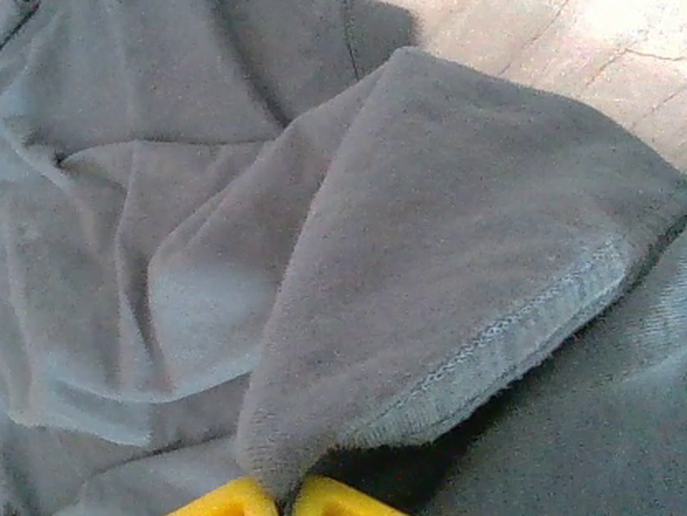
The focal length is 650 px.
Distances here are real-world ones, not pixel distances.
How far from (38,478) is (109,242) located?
164mm

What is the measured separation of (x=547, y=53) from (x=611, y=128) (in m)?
0.050

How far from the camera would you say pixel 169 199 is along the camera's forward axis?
29.4 centimetres

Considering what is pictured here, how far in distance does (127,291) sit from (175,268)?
49 millimetres

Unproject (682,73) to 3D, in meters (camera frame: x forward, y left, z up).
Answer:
(0.216, -0.106, 0.058)

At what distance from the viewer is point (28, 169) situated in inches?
13.67

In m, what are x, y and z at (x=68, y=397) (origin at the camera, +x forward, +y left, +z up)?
(0.318, 0.141, -0.072)

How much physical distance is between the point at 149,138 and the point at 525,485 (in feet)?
0.783

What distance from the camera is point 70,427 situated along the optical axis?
0.335 m

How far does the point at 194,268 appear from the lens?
262 mm

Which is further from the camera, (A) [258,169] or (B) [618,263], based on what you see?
(A) [258,169]

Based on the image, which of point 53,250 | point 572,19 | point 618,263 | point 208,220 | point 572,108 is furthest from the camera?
point 53,250

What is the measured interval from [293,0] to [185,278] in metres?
0.126

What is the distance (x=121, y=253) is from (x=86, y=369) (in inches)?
2.39

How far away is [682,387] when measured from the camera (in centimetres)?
15.8

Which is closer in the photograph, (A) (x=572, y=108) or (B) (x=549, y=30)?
(A) (x=572, y=108)

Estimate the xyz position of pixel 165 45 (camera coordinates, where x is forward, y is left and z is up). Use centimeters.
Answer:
(30.4, 8.5, 10.1)

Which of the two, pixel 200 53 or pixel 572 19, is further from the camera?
pixel 200 53

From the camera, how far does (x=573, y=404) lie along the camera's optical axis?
0.151 m

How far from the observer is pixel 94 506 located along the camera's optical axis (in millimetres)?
331

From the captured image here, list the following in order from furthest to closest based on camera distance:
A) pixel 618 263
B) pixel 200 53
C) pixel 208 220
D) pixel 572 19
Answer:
pixel 200 53
pixel 208 220
pixel 572 19
pixel 618 263

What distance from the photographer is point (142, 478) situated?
1.053ft

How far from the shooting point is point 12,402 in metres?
0.352
